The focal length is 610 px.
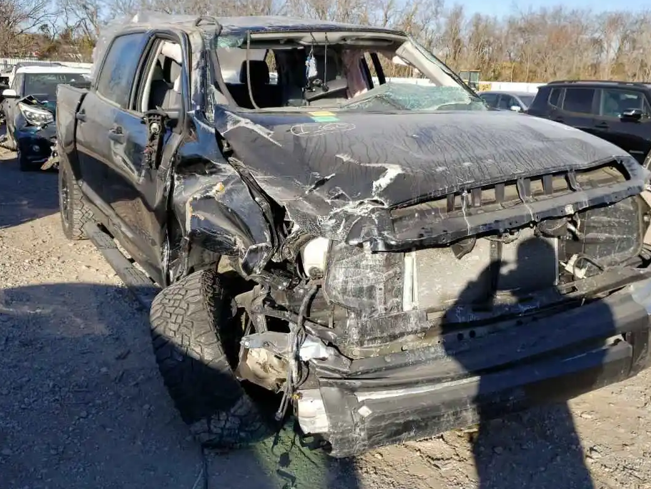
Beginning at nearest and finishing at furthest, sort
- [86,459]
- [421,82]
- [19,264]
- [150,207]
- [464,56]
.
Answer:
[86,459] → [150,207] → [421,82] → [19,264] → [464,56]

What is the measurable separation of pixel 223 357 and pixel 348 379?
0.72 meters

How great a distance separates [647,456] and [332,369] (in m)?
1.75

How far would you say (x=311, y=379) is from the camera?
7.89 ft

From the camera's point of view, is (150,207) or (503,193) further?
(150,207)

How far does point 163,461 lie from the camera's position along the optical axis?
2.83 meters

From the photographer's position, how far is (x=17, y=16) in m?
42.7

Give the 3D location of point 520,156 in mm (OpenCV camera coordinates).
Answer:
(890, -404, 2783)

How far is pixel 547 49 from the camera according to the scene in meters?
35.8

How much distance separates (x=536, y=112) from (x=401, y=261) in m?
9.50

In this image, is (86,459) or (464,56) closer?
(86,459)

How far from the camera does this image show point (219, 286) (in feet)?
10.1

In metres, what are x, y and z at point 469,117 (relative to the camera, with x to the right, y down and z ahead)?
(0.82, -0.72, 3.45)

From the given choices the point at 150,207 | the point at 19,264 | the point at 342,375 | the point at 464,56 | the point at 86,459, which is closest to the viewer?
the point at 342,375

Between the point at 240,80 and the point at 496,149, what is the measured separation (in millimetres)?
1654

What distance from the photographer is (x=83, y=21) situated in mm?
40871

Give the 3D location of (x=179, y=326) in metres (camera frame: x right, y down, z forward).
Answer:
(-0.69, 0.39, 2.89)

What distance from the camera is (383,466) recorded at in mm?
2856

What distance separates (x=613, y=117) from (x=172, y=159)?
8.83 metres

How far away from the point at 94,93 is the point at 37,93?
6938mm

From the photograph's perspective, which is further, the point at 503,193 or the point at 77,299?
the point at 77,299

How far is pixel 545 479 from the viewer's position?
2798 millimetres

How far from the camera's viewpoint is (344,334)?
7.96ft
